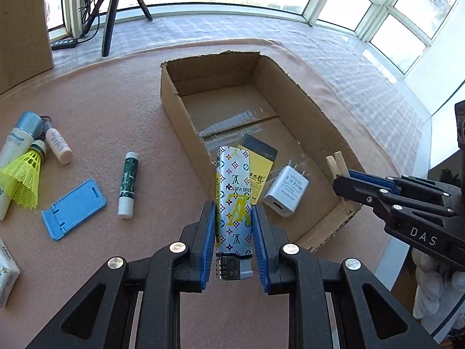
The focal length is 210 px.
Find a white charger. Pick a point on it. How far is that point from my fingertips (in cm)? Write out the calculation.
Where the fingertips would meet: pixel (234, 206), depth ≈ 13.1 cm
White charger: pixel (285, 190), depth ≈ 21.9 cm
Forward = object depth - fingertip depth = 21.9 - 13.1 = 8.8 cm
Right of the fingertips ≈ 5.5 cm
Down from the fingertips ≈ 0.6 cm
Distance = sqrt(forward^2 + right^2 + down^2) = sqrt(8.8^2 + 5.5^2 + 0.6^2) = 10.4 cm
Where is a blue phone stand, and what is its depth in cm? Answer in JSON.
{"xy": [74, 209], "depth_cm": 16.2}
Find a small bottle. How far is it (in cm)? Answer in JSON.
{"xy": [59, 146], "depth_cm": 17.5}
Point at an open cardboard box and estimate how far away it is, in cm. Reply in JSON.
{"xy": [183, 113], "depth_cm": 19.6}
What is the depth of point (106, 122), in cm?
23.2
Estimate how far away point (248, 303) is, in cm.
17.2
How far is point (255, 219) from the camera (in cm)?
10.4
